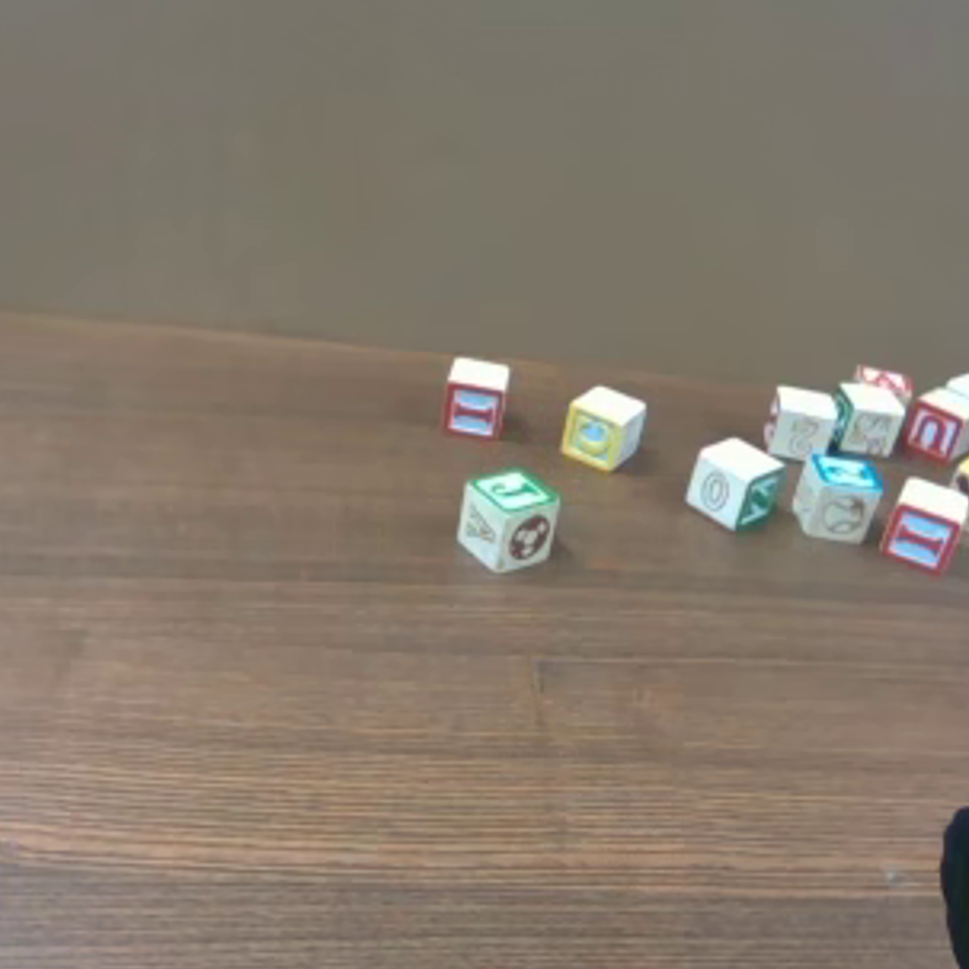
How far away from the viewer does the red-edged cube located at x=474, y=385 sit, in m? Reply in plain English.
The distance between the lens and the red-edged cube located at x=474, y=385 is 0.526 metres.
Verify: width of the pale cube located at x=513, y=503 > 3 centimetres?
yep
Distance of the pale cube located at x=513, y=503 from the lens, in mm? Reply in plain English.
The pale cube located at x=513, y=503 has a depth from the camera of 427 millimetres.
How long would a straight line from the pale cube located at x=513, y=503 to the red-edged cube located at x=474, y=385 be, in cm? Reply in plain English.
Straight-line distance, the pale cube located at x=513, y=503 to the red-edged cube located at x=474, y=385: 11.5 centimetres.
